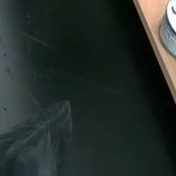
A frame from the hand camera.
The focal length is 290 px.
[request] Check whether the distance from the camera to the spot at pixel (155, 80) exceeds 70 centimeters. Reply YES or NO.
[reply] NO.
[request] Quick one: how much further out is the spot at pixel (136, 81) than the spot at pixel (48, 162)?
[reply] Roughly 24.1 centimeters.
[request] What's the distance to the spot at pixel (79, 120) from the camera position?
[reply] Roughly 30.6 centimeters.
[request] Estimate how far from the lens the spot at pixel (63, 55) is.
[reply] Roughly 34.3 centimeters.
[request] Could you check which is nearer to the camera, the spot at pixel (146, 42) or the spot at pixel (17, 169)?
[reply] The spot at pixel (17, 169).
